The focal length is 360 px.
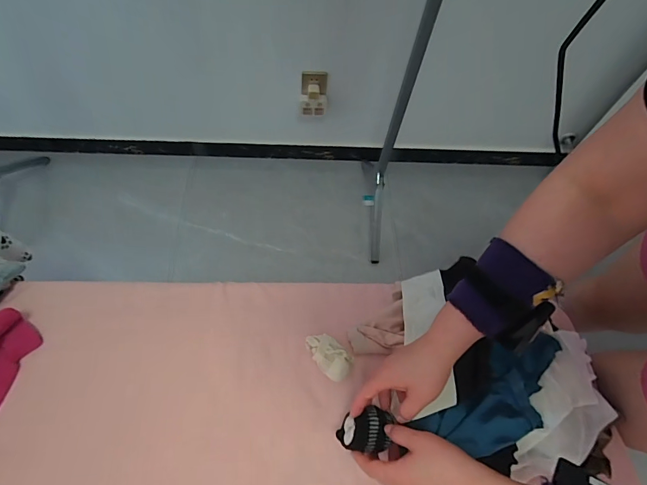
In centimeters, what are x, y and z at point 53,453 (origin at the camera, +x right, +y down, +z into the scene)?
(-38.3, 30.0, 49.9)

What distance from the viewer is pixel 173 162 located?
1.48 metres

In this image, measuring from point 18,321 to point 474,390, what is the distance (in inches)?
27.22

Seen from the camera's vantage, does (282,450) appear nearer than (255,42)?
Yes

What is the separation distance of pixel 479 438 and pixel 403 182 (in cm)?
115.6

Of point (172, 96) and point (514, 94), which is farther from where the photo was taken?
point (514, 94)

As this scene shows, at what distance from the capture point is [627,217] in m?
0.34

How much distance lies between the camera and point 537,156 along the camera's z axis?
157.8cm

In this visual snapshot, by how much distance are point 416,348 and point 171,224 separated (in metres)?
1.15

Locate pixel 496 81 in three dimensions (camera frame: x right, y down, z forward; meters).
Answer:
(0.577, -0.542, 1.254)

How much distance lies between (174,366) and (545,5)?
1312 millimetres

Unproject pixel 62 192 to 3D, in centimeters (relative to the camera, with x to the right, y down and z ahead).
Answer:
(-102.9, -19.7, 138.6)

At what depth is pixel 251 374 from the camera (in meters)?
0.56

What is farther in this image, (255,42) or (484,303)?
(255,42)

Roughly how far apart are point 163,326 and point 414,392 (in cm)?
41.0

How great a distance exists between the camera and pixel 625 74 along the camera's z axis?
4.380 ft

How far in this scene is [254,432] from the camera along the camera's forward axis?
1.742ft

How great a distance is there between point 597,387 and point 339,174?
114.0 centimetres

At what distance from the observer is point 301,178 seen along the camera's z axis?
4.977 ft

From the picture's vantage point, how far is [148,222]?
1366 mm

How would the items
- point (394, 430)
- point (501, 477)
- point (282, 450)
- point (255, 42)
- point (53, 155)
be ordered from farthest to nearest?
1. point (53, 155)
2. point (255, 42)
3. point (282, 450)
4. point (394, 430)
5. point (501, 477)

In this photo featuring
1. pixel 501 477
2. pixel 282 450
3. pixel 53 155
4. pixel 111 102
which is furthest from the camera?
pixel 53 155

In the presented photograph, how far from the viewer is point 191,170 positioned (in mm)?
1461
